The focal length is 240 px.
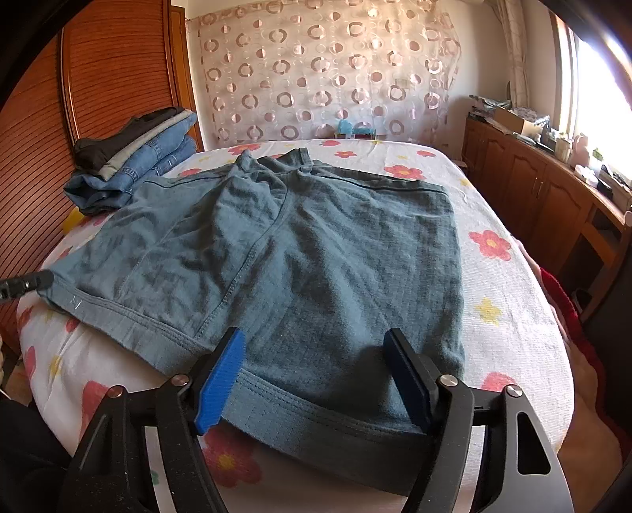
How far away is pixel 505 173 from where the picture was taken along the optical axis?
1.230 m

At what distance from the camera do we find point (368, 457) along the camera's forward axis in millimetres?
73

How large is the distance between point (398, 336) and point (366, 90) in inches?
88.73

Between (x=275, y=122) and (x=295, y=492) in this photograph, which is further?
(x=275, y=122)

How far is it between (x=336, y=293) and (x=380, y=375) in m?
0.047

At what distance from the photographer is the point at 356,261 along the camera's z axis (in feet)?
0.480

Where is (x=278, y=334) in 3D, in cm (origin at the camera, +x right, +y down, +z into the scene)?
(-1.6, 2.8, 11.6)

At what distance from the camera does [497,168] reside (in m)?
1.315

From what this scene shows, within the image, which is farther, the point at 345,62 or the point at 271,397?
the point at 345,62

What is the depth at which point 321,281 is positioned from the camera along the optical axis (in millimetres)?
132

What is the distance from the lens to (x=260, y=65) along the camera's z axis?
1.585m

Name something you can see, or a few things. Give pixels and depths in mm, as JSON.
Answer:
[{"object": "shorts", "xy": [316, 252], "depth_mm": 148}]

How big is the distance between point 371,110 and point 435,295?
2213 mm

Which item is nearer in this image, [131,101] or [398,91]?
[131,101]

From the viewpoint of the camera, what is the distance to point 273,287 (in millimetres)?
134

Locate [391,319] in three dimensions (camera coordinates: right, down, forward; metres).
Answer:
(0.038, 0.022, 0.119)

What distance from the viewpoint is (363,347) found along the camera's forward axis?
108 millimetres
